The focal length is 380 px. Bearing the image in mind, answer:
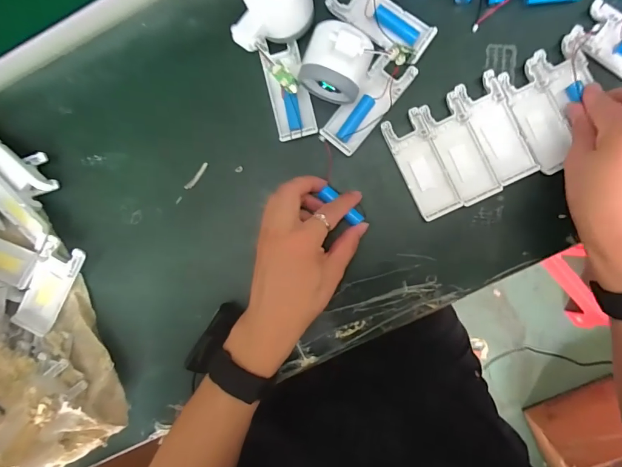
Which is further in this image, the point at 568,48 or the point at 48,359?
the point at 48,359

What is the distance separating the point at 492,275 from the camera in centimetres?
37.5

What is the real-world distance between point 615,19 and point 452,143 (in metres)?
0.181

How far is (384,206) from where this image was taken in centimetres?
38.3

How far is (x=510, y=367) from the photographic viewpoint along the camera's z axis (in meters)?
1.151

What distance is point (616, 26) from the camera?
35.3cm

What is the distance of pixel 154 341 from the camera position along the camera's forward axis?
42.9 centimetres

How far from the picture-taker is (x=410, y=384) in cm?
40.3

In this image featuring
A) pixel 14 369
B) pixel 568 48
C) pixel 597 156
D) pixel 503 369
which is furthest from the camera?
pixel 503 369

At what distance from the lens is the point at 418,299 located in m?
0.381

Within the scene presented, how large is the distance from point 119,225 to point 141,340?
0.430ft

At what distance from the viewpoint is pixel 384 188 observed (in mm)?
381

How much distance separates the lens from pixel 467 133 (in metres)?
0.369

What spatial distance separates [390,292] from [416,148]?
145mm

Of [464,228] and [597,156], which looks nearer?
[597,156]

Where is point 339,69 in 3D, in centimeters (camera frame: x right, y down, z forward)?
(2.5, -14.3, 33.3)

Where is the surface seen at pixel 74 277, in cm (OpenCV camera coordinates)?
(-25.5, 4.8, 41.2)

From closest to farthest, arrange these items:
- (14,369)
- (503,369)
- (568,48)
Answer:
(568,48) → (14,369) → (503,369)

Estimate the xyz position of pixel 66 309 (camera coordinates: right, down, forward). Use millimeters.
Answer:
(-270, 84, 420)

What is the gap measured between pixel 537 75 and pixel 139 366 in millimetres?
507

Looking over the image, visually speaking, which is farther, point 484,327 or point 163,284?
point 484,327

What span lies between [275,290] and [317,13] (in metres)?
0.276

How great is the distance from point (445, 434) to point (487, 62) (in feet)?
1.172
